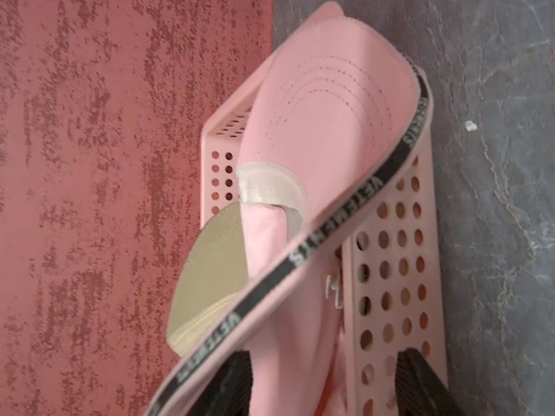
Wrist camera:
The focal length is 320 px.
> Forward distance along the gripper's axis, fingertips to the pink basket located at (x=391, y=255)?
[A] 12.8 centimetres [B] 7.2 centimetres
[B] 7.2 centimetres
> how far left-right is the pink basket relative to the hand
[A] right by 3.6 centimetres [B] left by 3.6 centimetres
[A] right by 3.6 centimetres
